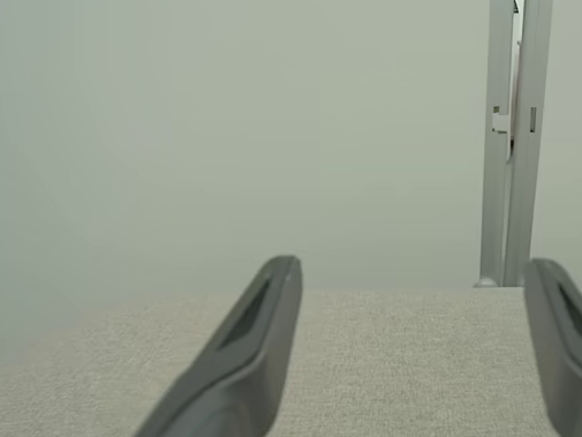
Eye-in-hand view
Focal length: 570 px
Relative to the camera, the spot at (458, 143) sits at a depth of 78.9 cm.
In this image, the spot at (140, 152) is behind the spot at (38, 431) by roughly 47.6 cm.
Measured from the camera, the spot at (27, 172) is 91.5 cm away.
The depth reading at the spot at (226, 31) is 79.8 cm.
